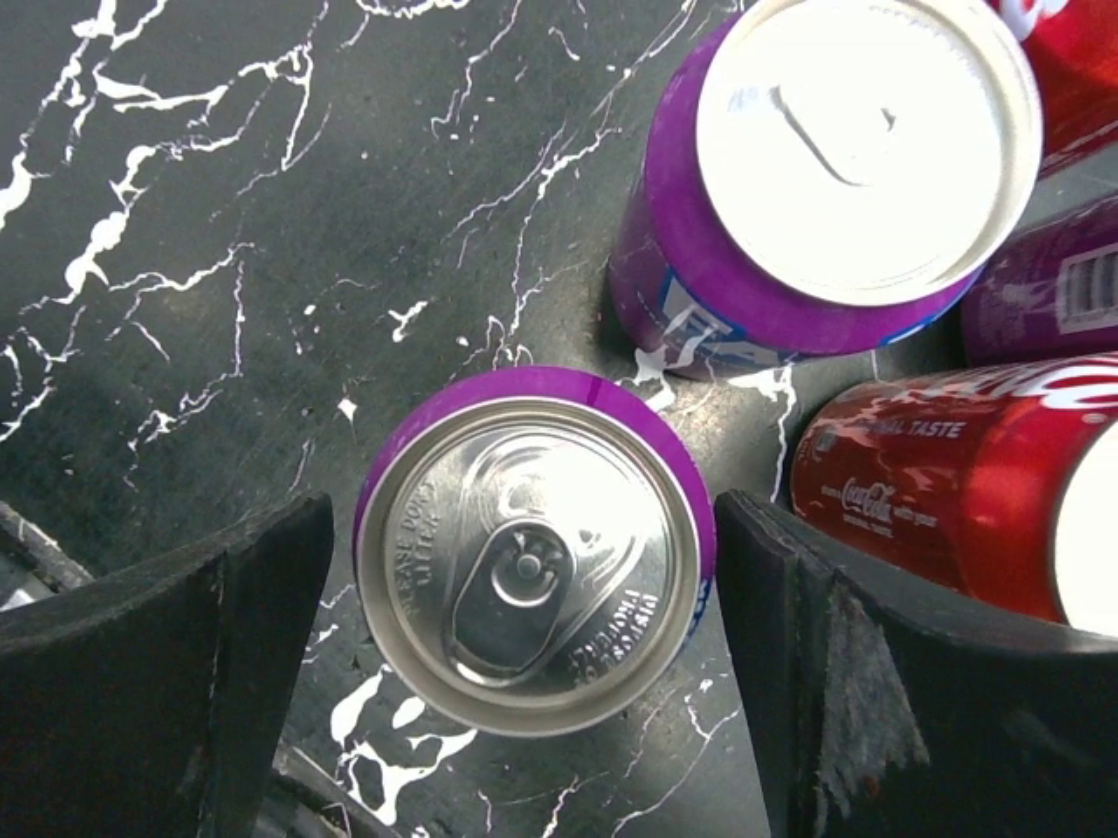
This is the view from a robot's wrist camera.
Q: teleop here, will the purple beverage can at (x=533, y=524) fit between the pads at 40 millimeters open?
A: no
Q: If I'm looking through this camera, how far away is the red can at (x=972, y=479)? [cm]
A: Approximately 12.3 centimeters.
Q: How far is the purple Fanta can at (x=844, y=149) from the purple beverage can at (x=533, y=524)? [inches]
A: Looks like 3.0 inches.
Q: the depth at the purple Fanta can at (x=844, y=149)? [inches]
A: Looks like 4.2 inches.
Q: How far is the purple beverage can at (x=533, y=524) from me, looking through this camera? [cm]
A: Roughly 11.0 centimeters from the viewpoint.
